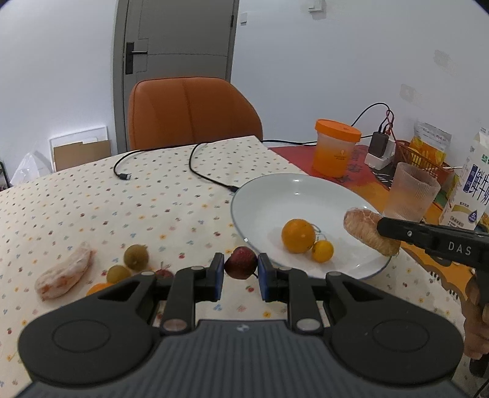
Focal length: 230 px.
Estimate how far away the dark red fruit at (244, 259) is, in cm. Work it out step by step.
Physical size ≈ 2.2 cm
Opposite edges: (232, 277), (252, 250)
Size in pixels = sqrt((252 - 232)^2 + (277 - 250)^2) = 34 px
Distance = focal length * physical size / size in pixels = 230 * 2.2 / 34 = 14.9 cm
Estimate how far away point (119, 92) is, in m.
1.25
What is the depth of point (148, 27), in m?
1.09
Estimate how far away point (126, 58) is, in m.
1.15
